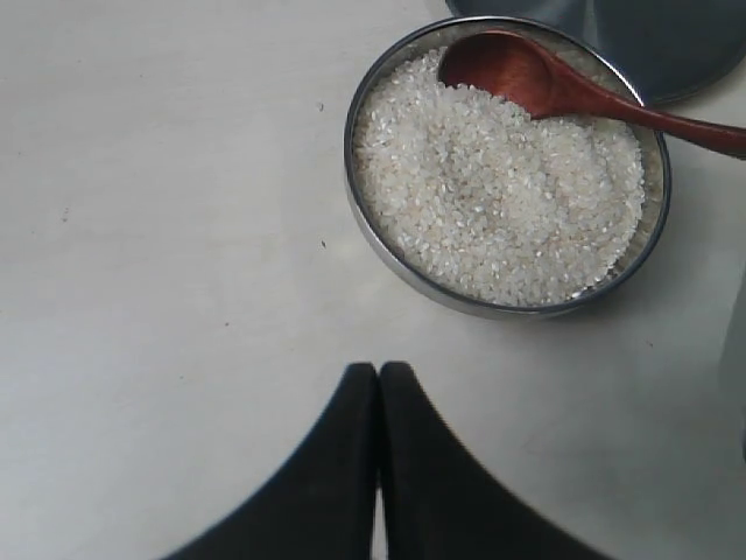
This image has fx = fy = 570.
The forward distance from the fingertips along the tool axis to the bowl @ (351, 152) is 13.1 cm.
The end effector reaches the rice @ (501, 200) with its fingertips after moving 5.4 cm right, 0.8 cm up and 13.5 cm forward.
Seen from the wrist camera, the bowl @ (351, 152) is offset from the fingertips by 1.0 cm left.
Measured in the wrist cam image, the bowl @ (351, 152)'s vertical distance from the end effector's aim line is 2.9 cm up.
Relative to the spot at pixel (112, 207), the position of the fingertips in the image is lower.
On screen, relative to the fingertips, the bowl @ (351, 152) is higher.
